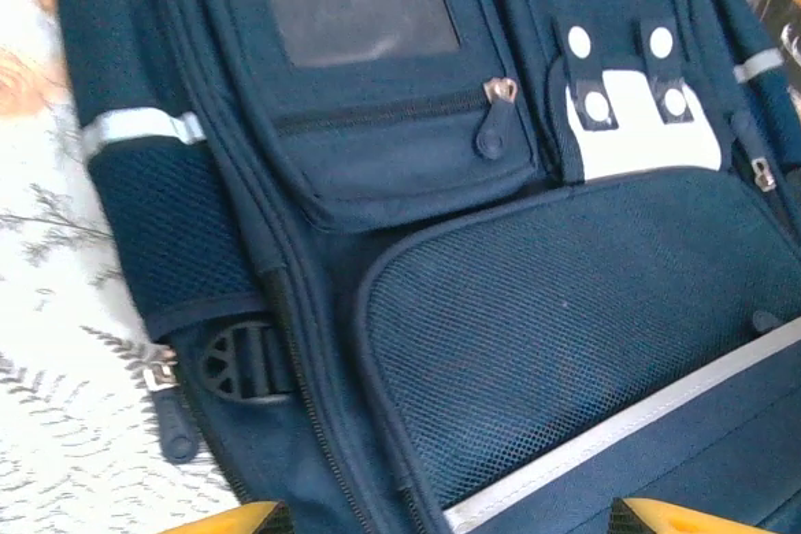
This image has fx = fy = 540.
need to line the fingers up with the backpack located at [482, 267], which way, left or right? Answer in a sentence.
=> The backpack located at [482, 267] lies to the gripper's right.
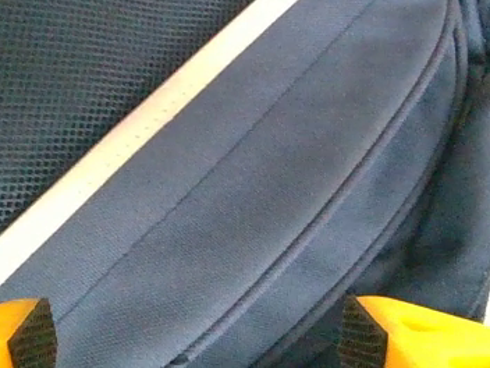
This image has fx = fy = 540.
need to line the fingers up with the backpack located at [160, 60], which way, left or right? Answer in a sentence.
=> The backpack located at [160, 60] lies to the gripper's left.
